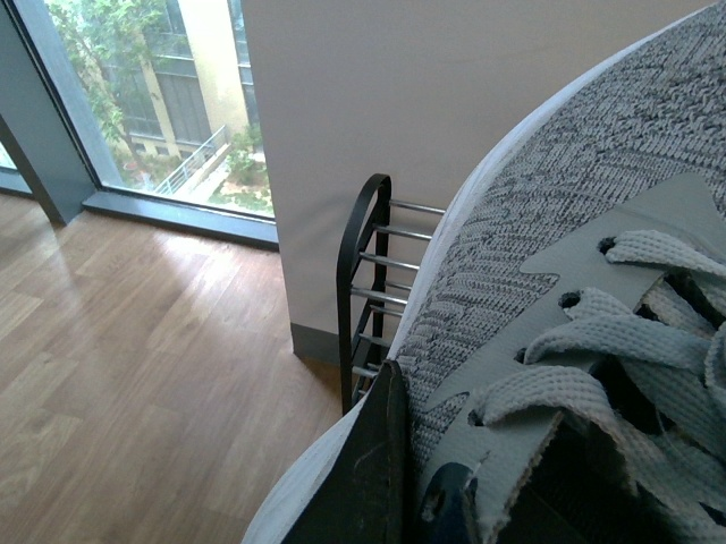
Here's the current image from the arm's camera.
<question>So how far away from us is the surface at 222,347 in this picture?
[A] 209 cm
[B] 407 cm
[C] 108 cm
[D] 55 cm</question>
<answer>[C]</answer>
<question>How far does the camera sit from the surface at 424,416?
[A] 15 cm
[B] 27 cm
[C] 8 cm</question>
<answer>[C]</answer>
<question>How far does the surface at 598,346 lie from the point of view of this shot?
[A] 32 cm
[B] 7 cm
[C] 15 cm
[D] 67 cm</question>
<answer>[B]</answer>
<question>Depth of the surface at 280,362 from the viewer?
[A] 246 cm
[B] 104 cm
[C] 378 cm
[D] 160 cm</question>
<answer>[B]</answer>
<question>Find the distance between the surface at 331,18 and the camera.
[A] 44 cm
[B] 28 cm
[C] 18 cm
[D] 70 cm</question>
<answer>[A]</answer>
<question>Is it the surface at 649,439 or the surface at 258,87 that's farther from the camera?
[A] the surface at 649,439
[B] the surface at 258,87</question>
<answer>[B]</answer>
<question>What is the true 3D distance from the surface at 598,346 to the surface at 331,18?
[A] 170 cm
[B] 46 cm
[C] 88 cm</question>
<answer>[B]</answer>
